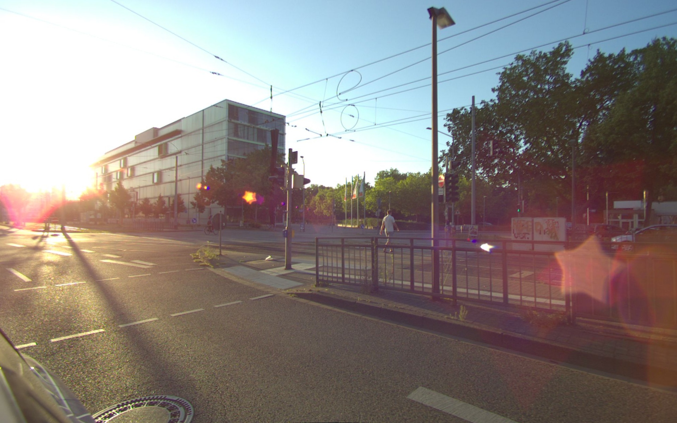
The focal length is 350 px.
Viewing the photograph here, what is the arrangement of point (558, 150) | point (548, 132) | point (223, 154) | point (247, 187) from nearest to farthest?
point (548, 132), point (558, 150), point (247, 187), point (223, 154)

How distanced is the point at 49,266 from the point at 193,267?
13.5 ft

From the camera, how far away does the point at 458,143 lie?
36276 millimetres

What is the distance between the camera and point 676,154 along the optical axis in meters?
19.7

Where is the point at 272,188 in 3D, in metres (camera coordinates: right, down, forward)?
(-9.98, -3.54, 57.24)

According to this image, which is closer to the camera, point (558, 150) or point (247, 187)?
point (558, 150)

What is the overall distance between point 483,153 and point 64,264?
34015 millimetres

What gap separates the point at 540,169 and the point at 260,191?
40.8 meters

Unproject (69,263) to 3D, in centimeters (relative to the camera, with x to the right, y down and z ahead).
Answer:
(-826, 161, 1103)

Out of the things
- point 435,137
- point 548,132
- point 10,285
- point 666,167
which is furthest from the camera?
point 548,132

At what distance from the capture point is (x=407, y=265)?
10.1 m

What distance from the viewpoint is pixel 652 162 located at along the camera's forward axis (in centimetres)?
2101

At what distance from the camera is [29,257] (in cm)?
1306

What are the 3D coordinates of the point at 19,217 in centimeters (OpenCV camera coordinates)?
(-4969, 106, 5569)

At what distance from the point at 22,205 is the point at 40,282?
5972 cm

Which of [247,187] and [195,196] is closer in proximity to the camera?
[247,187]

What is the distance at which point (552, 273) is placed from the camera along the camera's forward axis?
8626 mm

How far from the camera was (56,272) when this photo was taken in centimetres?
919

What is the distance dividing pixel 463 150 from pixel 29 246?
35.2m

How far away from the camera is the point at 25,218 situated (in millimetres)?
47824

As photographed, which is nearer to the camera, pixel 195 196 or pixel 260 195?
pixel 260 195

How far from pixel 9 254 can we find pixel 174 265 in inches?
355

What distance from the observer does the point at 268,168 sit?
68.3m
